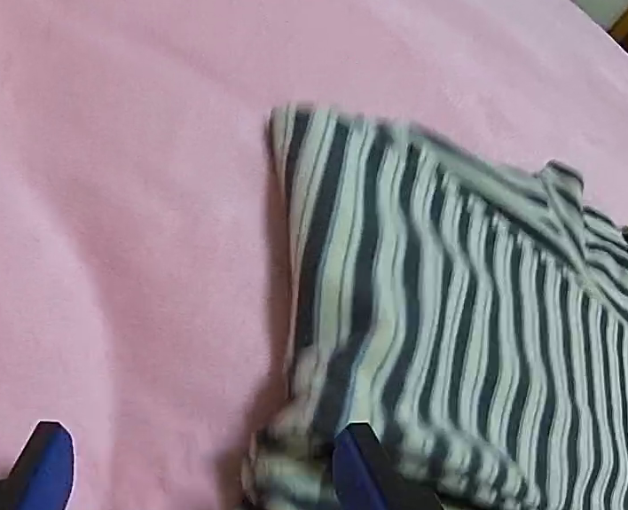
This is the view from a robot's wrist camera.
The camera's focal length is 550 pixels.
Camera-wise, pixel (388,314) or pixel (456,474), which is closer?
pixel (456,474)

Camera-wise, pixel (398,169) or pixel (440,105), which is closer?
pixel (398,169)

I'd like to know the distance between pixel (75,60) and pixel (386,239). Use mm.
about 139 millimeters

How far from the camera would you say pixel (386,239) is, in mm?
about 205 millimeters

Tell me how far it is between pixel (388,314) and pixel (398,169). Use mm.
about 76 millimeters

